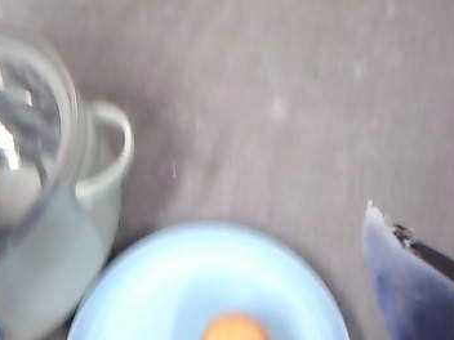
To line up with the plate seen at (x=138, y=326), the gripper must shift left.
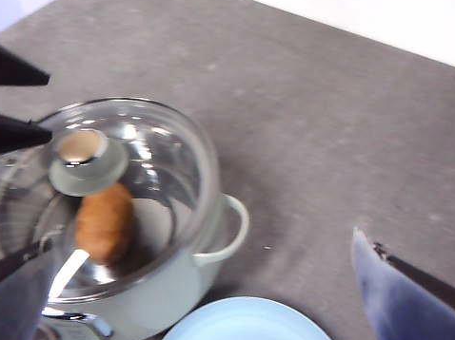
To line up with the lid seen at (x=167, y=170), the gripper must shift left.
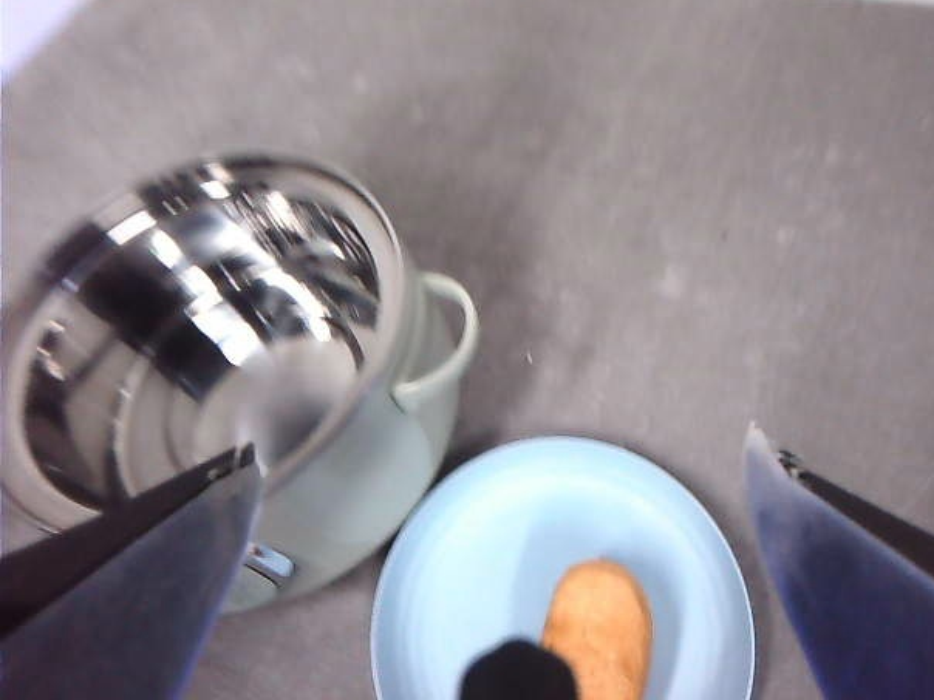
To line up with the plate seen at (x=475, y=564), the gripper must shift left.
